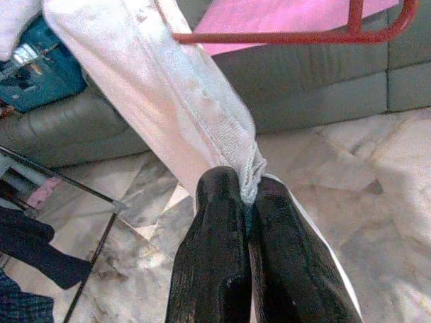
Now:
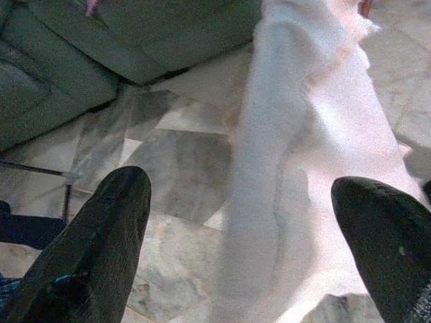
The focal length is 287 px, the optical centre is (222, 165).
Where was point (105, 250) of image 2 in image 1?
on the gripper
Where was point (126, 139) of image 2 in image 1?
[178, 185]
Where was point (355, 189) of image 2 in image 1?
on the gripper
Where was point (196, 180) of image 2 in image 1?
hidden
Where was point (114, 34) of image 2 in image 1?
hidden
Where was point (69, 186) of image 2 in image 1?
[115, 215]
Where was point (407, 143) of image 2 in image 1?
out of view
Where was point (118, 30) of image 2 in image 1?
hidden
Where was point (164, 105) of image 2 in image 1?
hidden
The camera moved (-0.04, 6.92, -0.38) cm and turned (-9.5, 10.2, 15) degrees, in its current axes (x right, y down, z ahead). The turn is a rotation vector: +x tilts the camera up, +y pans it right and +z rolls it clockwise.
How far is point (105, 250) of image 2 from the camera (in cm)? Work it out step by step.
In image 1: it moves with the camera, so can't triangulate
Estimated depth: about 6.2 cm
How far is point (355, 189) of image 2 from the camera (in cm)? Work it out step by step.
In image 1: it moves with the camera, so can't triangulate
Estimated depth: about 8.8 cm
